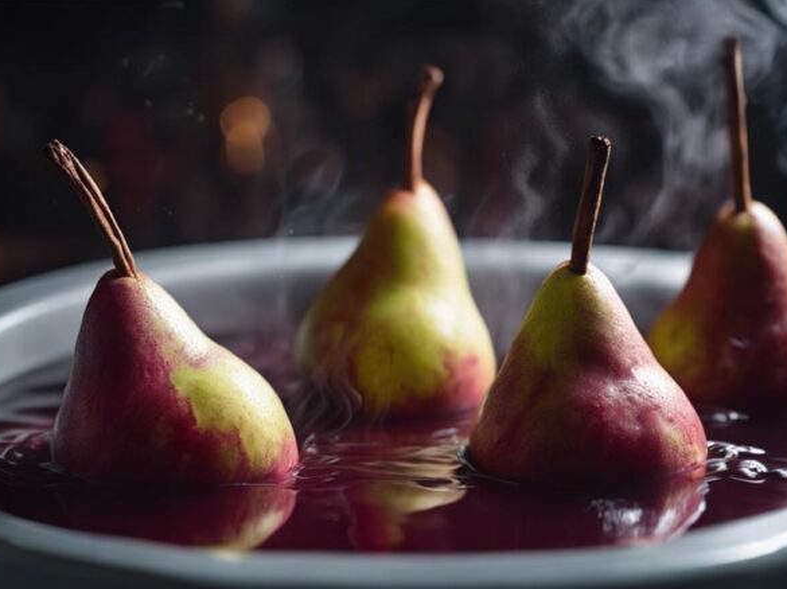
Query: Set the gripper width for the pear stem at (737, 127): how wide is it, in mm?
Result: 6mm
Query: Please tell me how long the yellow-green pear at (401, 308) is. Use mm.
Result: 115mm
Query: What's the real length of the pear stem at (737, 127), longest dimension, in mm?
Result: 58mm
